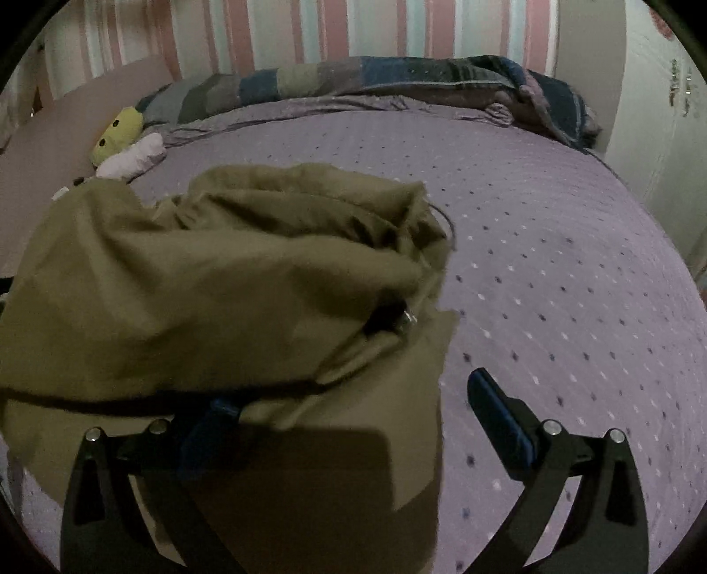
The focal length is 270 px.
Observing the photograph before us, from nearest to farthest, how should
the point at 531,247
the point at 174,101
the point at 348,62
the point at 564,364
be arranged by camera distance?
the point at 564,364, the point at 531,247, the point at 348,62, the point at 174,101

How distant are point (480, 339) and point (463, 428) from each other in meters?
0.092

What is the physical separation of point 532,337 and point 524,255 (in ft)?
0.435

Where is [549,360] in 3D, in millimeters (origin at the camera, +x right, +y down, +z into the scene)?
(202, 72, 221)

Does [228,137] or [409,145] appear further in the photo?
[228,137]

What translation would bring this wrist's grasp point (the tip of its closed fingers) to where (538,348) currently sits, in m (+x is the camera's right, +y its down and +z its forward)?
(0.192, 0.024, 0.102)

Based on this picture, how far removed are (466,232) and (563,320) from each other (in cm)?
17.8

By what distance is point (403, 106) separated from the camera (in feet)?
2.487

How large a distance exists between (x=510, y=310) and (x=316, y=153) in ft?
1.673

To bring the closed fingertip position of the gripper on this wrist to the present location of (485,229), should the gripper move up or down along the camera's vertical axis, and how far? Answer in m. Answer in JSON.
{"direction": "up", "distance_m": 0.126}

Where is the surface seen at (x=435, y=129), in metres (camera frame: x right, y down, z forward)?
(0.230, -0.455, 0.648)

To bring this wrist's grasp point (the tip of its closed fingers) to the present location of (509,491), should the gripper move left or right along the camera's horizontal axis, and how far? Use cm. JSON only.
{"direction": "right", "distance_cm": 12.7}

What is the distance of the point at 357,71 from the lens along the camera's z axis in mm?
713

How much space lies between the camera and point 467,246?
1.094 ft

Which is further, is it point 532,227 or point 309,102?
point 309,102

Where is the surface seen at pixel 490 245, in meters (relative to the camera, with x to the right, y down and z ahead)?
(0.185, -0.061, 0.333)

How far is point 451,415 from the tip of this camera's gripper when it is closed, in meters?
0.131

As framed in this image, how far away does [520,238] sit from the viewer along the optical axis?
1.119ft

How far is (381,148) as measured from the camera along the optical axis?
0.556 metres

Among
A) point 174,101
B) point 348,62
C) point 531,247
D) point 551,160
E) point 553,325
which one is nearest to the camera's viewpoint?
point 553,325

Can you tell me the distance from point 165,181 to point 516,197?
0.834m

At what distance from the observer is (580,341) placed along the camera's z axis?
8.96 inches

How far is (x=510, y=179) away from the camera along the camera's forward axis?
1.501 ft

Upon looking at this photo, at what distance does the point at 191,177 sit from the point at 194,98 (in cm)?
65.8

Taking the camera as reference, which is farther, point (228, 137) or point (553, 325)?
point (228, 137)

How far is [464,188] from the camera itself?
0.432m

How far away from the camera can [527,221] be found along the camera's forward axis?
0.365m
